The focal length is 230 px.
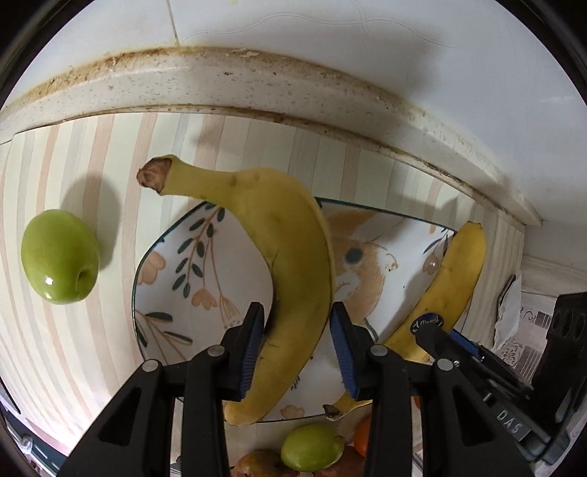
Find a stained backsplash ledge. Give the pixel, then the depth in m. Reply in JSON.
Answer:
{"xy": [257, 84], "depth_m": 0.089}

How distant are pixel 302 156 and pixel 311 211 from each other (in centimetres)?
6.3

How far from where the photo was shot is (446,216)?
0.173 m

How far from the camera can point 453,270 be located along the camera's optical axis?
134mm

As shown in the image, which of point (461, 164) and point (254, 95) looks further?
point (461, 164)

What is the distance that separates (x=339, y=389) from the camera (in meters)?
0.160

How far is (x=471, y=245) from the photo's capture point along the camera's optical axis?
127 mm

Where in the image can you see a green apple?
(61,257)

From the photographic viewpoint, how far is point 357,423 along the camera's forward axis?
0.196 metres

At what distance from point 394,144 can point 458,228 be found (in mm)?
114

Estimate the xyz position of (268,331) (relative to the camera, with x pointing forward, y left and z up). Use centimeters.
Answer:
(11.1, 1.4, -4.2)

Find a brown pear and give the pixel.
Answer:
(257, 464)

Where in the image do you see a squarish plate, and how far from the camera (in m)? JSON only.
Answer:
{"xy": [206, 264], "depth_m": 0.118}

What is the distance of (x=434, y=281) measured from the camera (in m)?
0.150

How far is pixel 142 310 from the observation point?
0.320 feet

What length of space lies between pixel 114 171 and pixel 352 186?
6.20 inches

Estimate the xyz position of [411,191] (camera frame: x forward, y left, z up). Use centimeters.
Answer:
(15.7, -9.1, 4.6)

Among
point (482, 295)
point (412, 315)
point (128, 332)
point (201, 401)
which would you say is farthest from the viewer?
point (482, 295)

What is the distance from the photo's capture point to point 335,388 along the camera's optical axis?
0.160 m

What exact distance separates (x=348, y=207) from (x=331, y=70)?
7.5 centimetres

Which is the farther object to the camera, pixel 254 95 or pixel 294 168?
pixel 294 168

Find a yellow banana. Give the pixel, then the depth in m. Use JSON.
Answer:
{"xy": [286, 257], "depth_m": 0.090}
